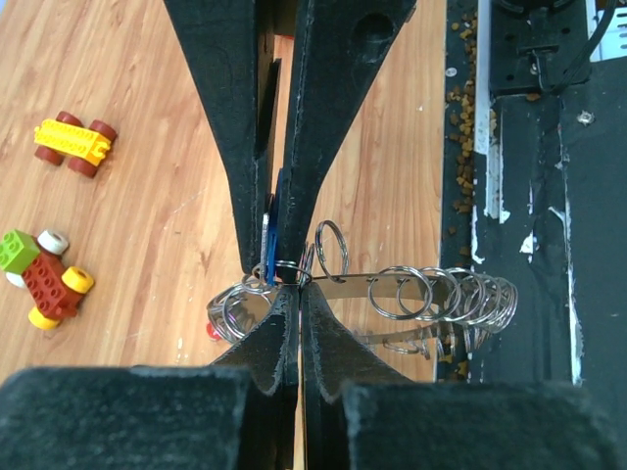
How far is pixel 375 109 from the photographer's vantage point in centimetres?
37.9

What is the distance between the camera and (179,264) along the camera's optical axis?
1.274ft

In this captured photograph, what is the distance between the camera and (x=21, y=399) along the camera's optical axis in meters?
0.032

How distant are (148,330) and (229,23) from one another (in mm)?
347

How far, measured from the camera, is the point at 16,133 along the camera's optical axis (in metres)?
0.548

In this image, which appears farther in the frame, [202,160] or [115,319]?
[202,160]

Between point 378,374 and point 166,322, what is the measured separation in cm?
33.4

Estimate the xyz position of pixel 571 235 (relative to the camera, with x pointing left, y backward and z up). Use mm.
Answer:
(-175, -289, 0)

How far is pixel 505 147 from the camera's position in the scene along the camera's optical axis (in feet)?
1.083

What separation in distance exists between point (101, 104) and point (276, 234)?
490 millimetres

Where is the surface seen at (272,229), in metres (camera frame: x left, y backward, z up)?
(0.011, -0.117, 0.001)

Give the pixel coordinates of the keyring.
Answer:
(429,294)

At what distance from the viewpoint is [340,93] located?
89 millimetres

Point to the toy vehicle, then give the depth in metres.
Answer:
(44,277), 0.400 metres

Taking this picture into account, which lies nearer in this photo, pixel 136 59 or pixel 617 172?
pixel 617 172

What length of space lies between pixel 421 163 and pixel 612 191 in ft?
0.434

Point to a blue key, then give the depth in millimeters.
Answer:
(273, 247), 120 millimeters

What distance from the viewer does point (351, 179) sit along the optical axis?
36.2 cm

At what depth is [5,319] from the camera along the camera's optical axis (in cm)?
43.7

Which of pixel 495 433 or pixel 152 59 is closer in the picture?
pixel 495 433
